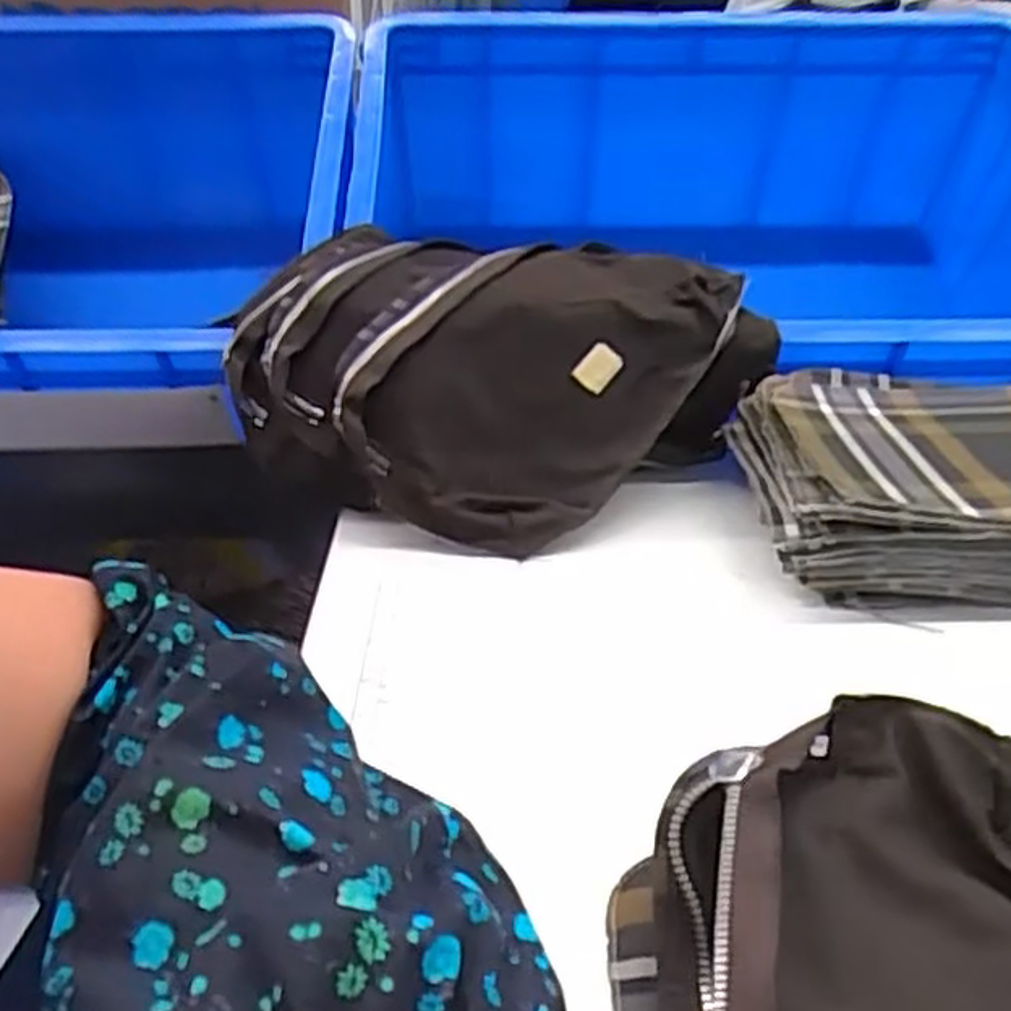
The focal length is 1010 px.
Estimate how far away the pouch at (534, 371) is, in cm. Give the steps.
Endpoints: (227, 319), (775, 368)
Actual size: about 32.3 cm
Size in the image = sqrt((775 - 227)^2 + (368 - 319)^2) = 550 px
Distance from the camera = focal length * actual size / size in the image = 1010 * 32.3 / 550 = 59.3 cm
